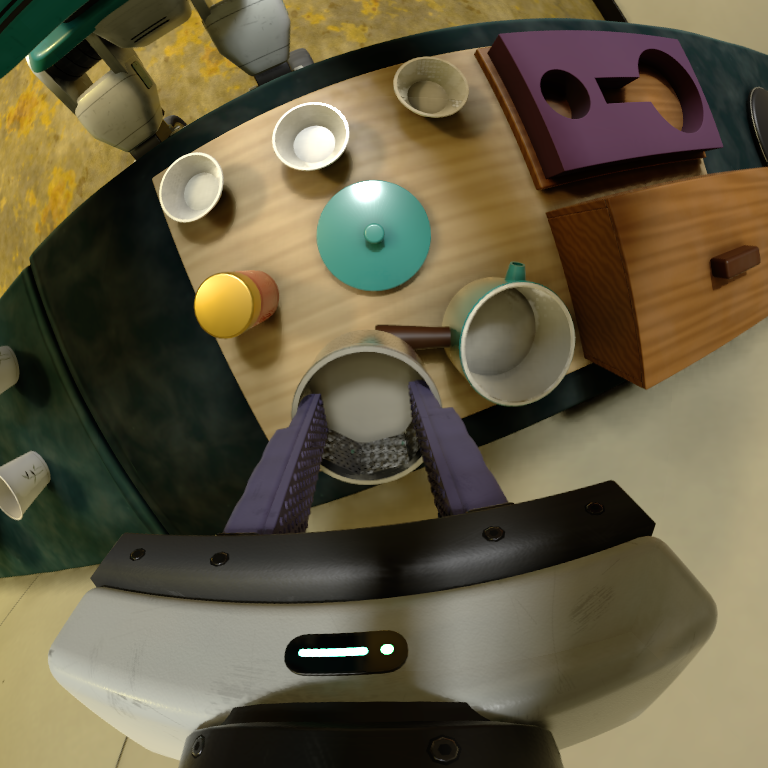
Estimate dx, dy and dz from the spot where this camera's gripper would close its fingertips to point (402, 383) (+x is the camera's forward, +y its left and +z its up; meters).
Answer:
(0.028, -0.021, 0.013)

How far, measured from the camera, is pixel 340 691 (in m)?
0.04

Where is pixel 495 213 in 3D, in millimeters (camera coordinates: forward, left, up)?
(273, -93, 142)

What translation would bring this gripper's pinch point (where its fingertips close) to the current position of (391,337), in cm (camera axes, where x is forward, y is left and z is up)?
(0.4, -1.4, 4.0)

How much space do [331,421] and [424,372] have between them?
0.289 ft

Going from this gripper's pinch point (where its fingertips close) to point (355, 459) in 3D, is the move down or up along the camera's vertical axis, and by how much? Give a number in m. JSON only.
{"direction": "down", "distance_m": 0.033}

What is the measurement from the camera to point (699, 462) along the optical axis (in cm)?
23.9

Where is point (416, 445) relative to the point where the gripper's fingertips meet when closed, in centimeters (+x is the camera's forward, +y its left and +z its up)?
(0.1, -2.8, -2.2)

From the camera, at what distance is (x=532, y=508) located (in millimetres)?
73

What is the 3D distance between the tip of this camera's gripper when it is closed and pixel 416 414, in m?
0.04

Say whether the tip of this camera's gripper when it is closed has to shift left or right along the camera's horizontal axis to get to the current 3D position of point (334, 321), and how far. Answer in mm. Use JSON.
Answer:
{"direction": "left", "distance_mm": 31}

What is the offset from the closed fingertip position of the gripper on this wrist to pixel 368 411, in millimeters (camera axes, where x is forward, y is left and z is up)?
(33, 1, -5)

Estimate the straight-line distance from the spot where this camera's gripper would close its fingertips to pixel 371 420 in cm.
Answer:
3.7

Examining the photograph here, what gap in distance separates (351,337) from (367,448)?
0.250ft

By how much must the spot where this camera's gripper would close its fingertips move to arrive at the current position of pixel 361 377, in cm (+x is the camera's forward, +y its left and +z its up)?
(2.6, 0.5, 1.7)

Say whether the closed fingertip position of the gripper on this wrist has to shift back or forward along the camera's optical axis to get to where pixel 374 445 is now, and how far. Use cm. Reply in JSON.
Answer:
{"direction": "forward", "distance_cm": 3.0}

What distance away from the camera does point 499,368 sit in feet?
1.02

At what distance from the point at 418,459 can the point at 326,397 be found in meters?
0.08

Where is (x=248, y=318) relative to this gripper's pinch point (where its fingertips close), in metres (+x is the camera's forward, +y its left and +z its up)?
(0.015, 0.078, 0.055)

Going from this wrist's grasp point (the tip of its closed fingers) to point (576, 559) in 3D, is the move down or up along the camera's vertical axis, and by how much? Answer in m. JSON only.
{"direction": "down", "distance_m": 0.020}
